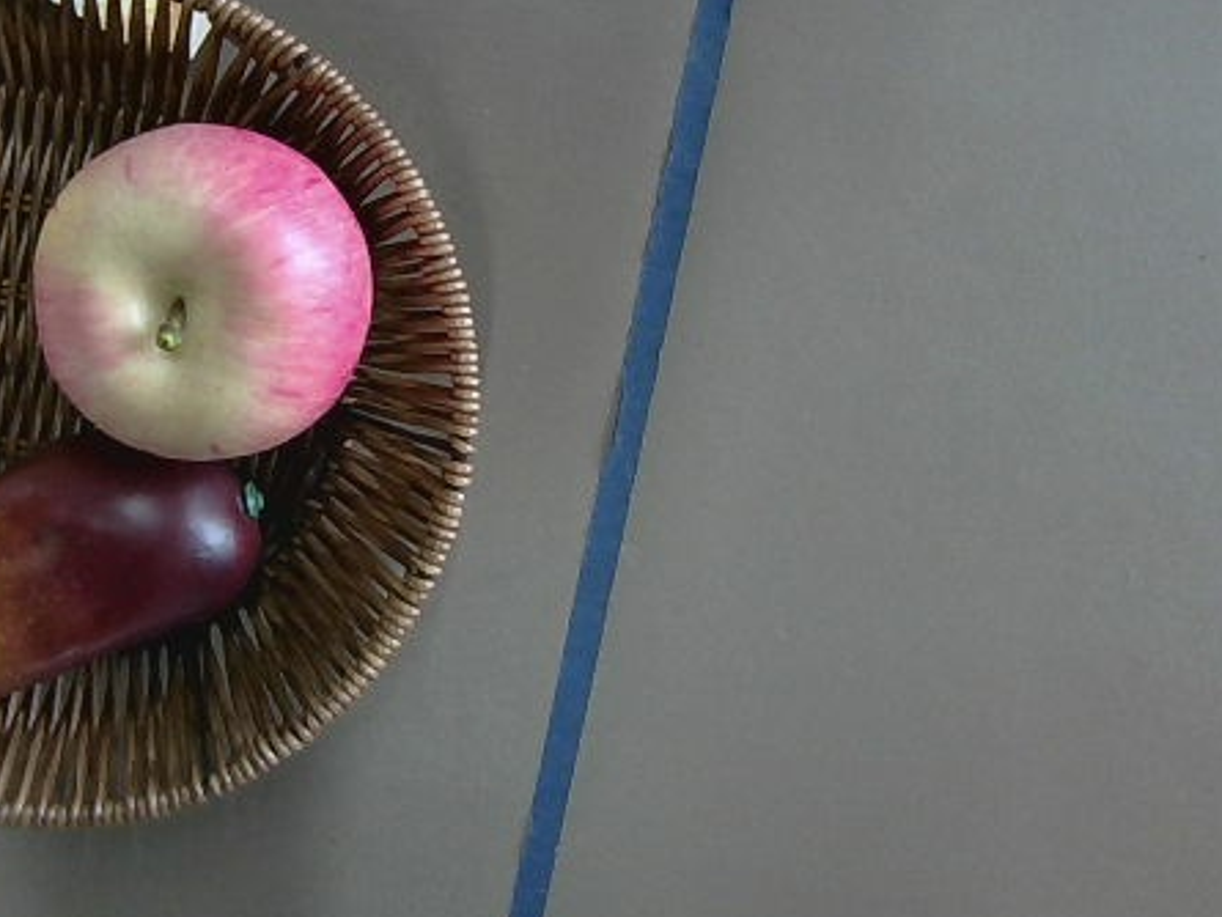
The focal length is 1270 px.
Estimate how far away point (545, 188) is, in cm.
36.4
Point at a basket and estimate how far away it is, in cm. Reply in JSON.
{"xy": [39, 53], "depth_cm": 34.5}
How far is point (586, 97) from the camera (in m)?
0.362
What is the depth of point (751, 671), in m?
0.371
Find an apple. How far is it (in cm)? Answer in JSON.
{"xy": [204, 259], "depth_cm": 28.3}
